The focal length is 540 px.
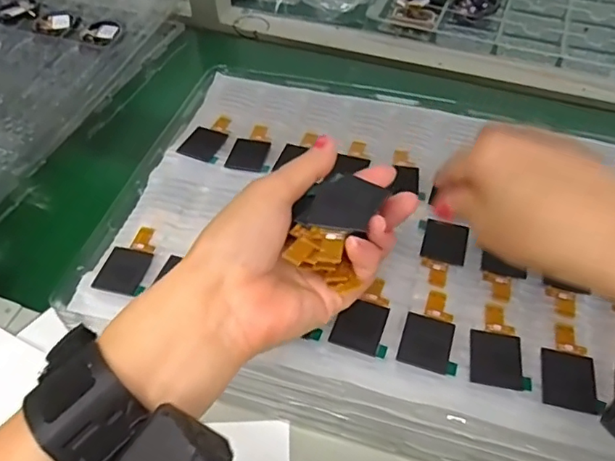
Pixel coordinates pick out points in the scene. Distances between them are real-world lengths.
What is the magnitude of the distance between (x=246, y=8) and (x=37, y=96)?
0.912 ft

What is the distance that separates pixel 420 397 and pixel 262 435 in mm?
117

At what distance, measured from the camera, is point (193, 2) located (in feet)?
2.142

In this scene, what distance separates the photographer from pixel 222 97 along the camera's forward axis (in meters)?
0.469

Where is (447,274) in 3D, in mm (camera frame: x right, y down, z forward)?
(87, 27, 337)

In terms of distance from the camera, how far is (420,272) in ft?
1.112

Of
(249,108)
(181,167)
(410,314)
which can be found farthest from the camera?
(249,108)

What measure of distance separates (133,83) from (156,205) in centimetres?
26.4

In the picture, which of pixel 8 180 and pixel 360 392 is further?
pixel 8 180

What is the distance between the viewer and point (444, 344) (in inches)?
11.97

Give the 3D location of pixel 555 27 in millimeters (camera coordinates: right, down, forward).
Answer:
(294, -241, 640)

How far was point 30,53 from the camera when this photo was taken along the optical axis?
1.895 ft

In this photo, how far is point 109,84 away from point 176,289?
0.403 m

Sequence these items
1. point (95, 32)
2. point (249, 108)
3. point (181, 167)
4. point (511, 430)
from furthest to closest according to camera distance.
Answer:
1. point (95, 32)
2. point (249, 108)
3. point (181, 167)
4. point (511, 430)

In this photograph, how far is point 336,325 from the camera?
12.29 inches

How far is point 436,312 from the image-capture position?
319 millimetres

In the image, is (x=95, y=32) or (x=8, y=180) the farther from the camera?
(x=95, y=32)

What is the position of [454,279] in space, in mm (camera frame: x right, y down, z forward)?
(91, 30, 335)

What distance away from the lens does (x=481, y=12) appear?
2.161 ft

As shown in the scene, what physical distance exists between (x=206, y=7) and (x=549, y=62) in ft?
1.320

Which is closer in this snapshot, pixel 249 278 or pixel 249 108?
pixel 249 278

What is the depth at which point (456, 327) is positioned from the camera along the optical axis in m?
0.311

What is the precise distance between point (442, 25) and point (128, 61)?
37.0cm
